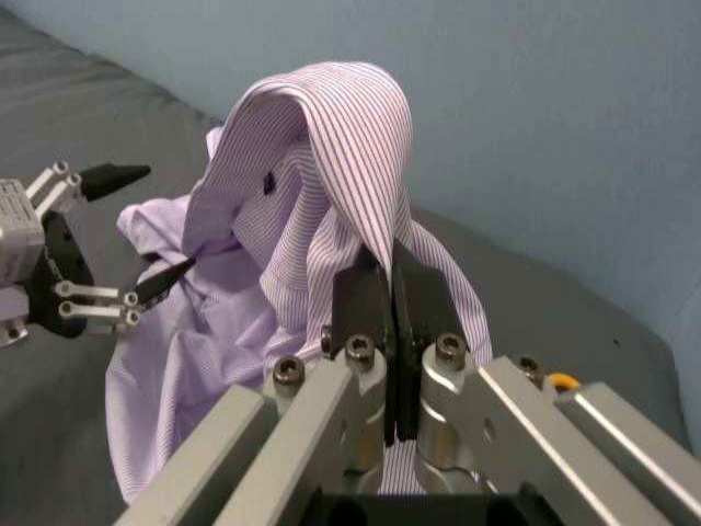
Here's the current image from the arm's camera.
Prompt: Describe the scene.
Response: A gripper in the foreground is holding up part of a purple and white striped shirt, while the rest lies crumpled on a dark grey surface. Another gripper with open black fingers reaches in from the left. The background is a plain blue-grey.

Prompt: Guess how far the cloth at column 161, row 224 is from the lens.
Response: Around 44.2 centimetres.

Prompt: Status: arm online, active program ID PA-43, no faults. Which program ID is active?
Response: PA-43

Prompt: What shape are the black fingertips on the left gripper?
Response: They are long and narrow, tapering toward the tips.

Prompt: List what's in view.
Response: Striped shirt, two robot grippers, grey surface, blue-grey backdrop, small orange-yellow object

